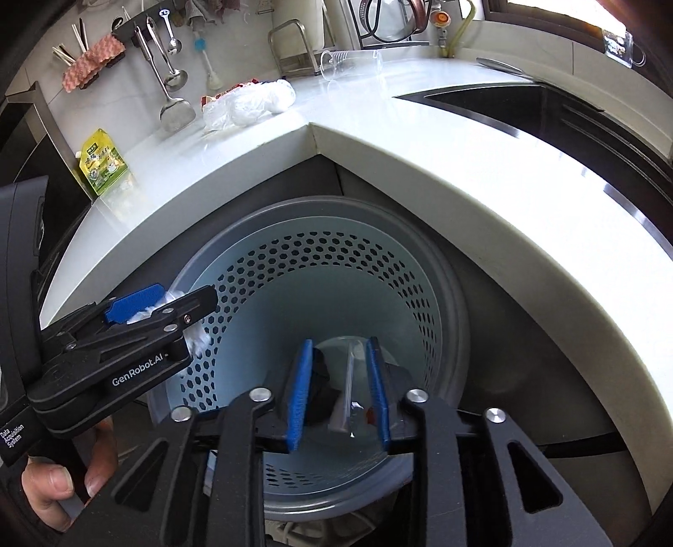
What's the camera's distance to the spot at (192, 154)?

About 27 cm

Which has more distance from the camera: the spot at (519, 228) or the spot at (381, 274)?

The spot at (381, 274)

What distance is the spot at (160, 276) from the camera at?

About 24 cm

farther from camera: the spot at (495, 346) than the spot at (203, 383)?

No

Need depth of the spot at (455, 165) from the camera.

About 12 cm

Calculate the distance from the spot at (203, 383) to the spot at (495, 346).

About 28 cm

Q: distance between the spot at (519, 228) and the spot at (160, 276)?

About 31 cm

